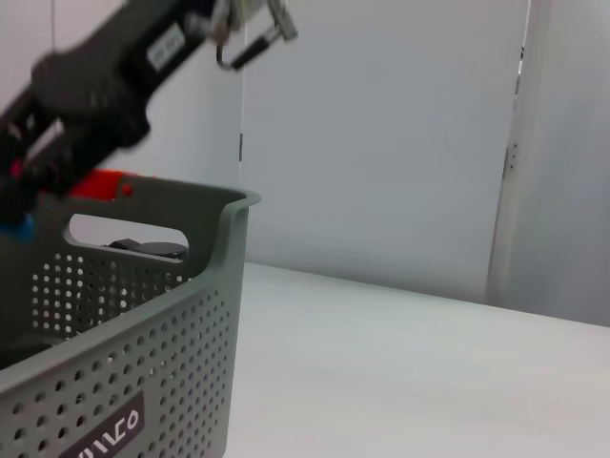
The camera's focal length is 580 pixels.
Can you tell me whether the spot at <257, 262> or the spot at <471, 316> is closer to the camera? the spot at <471, 316>
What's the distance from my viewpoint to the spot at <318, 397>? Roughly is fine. 52 centimetres
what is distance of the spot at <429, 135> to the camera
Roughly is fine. 83 centimetres
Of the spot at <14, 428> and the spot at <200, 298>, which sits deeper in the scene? the spot at <200, 298>
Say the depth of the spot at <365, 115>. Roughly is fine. 84 centimetres
